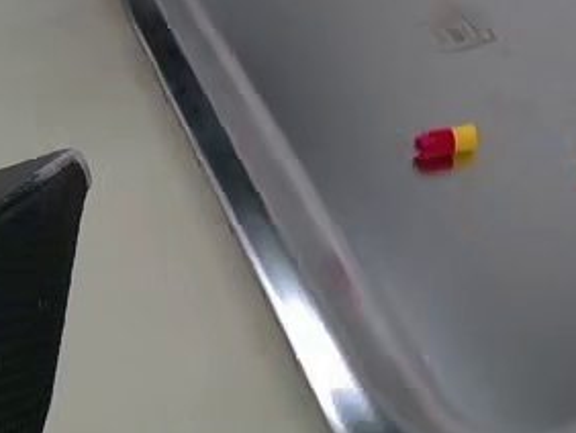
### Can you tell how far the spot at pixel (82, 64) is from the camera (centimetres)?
26.6cm

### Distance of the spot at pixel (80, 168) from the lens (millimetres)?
103mm

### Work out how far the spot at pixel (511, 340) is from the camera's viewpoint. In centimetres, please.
18.8cm

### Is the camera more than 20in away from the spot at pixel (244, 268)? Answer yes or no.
No

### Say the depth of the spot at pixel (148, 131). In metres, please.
0.241m

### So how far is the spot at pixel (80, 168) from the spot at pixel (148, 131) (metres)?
0.141m

